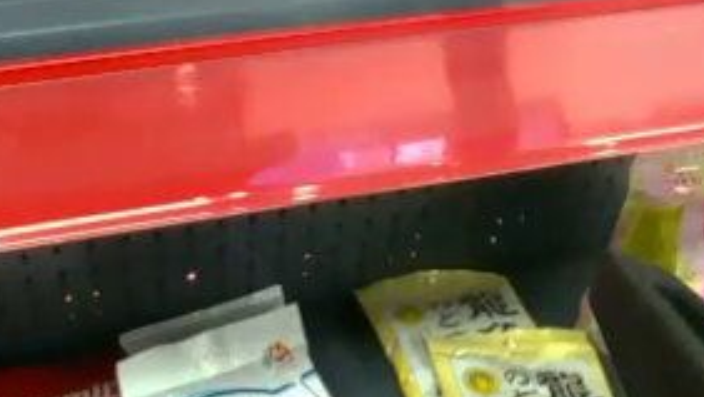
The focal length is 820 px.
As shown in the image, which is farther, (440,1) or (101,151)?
(440,1)

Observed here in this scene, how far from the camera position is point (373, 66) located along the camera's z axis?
19.9 cm

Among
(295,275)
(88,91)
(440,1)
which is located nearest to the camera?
(88,91)

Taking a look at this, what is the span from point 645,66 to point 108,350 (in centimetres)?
50.5

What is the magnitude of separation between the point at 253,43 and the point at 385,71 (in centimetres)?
3.2

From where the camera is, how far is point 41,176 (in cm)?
17.7

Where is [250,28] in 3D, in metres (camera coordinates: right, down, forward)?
(-0.023, -0.038, 0.190)

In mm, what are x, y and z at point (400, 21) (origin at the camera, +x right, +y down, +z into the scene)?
(10, -40, 200)

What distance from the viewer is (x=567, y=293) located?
72.7 centimetres

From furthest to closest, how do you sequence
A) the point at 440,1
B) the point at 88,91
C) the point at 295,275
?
the point at 295,275 → the point at 440,1 → the point at 88,91

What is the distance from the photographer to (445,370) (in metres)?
0.628

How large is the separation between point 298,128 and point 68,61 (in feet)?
0.177

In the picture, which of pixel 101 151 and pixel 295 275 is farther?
pixel 295 275

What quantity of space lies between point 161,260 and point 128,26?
1.499 feet

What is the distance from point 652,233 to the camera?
1.904 feet

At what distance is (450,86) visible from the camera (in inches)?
8.18

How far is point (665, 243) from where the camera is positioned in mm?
571

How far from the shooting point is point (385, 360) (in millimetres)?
657

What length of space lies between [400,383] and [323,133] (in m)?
0.472

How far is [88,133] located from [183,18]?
0.108 feet

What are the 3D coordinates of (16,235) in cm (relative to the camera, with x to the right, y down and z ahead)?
(-7.5, 0.8, 17.6)

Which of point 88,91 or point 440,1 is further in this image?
point 440,1

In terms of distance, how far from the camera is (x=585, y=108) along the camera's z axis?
0.223 m
